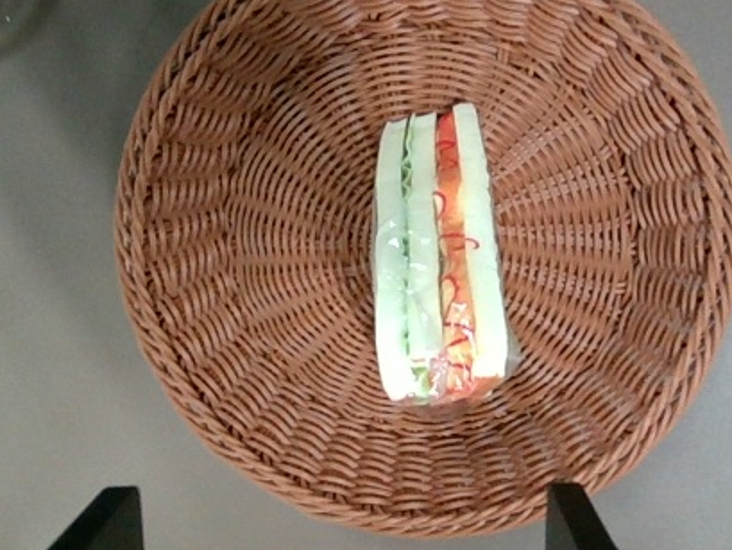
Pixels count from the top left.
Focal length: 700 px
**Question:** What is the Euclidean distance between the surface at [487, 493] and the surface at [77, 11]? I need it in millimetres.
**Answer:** 337 millimetres

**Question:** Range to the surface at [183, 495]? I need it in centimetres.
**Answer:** 44.0 centimetres

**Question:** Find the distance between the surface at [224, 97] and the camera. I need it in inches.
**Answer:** 13.6 inches

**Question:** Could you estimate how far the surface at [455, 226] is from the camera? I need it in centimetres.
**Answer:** 27.9 centimetres

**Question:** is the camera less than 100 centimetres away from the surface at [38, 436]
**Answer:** Yes

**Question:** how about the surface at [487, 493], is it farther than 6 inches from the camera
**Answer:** Yes

